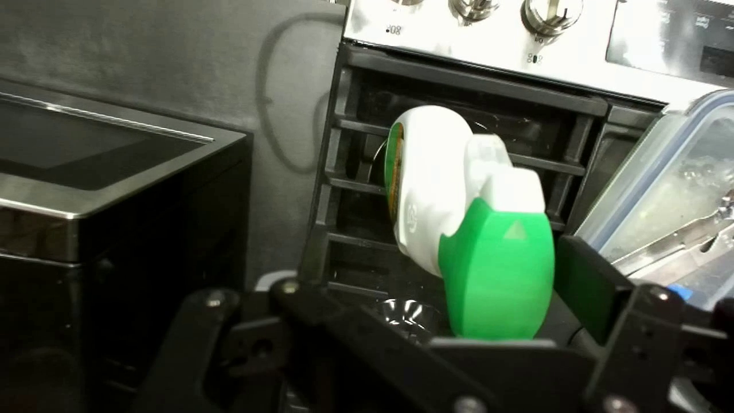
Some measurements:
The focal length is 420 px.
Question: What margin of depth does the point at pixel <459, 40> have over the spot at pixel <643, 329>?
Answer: 31.4 centimeters

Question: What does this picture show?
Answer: It shows a green and white plastic bottle by a black gripper, in front of a black rack and a panel with metal knobs.

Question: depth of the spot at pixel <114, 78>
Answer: 50.3 centimeters

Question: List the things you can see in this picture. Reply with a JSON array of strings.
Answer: ["green and white plastic bottle", "black gripper", "black rack", "white panel with metal knobs", "clear plastic container with metal utensils", "black appliance with a silver edge", "grey wall", "shiny metal dish"]

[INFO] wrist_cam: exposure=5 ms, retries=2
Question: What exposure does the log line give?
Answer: 5 ms

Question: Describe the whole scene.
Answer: A black gripper is in front of a green and white plastic bottle, with a black rack and a white panel with metal knobs behind it. To the right is a clear plastic container with metal utensils inside. On the left is a black appliance with a silver edge, next to a grey surface.

